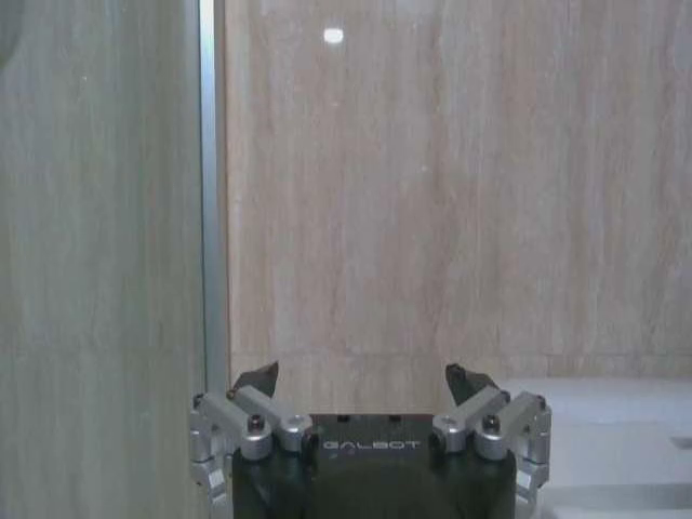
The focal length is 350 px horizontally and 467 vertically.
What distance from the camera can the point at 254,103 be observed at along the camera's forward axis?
595mm

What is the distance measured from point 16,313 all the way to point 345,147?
0.593 meters

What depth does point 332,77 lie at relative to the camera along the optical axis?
59.0 cm

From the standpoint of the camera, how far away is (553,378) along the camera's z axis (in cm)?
56.0

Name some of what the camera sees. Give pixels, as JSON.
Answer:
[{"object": "glass panel", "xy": [103, 217]}]

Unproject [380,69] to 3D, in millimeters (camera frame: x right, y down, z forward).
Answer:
(50, -245, 583)

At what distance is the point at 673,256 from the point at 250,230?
2.443 ft

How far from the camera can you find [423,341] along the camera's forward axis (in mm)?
606

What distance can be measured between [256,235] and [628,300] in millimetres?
662

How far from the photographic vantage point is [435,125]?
585 millimetres

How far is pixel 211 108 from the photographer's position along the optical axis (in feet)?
1.852

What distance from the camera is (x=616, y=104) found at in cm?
58.9

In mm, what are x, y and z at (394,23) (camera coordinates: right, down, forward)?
(73, -301, 576)

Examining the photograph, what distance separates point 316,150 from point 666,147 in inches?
23.78

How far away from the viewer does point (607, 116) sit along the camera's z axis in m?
0.589
